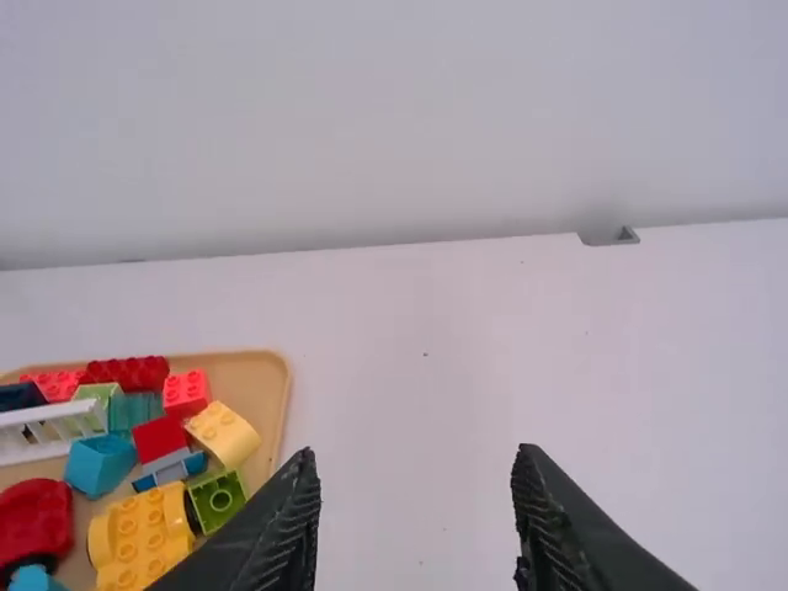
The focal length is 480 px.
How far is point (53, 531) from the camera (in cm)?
30.4
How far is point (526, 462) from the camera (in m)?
0.09
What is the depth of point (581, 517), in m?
0.07
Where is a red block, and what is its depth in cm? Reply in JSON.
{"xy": [187, 390], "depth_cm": 38.5}
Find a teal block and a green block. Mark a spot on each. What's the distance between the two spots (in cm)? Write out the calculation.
Teal block: pixel (102, 461), depth ≈ 33.1 cm
Green block: pixel (217, 495), depth ≈ 31.6 cm
Gap in the image plane ≈ 8.8 cm
Depth gap = 33.1 - 31.6 = 1.5 cm
Straight-line distance = √(gap in the image plane² + depth gap²) = √(8.8² + 1.5²) = 8.9 cm
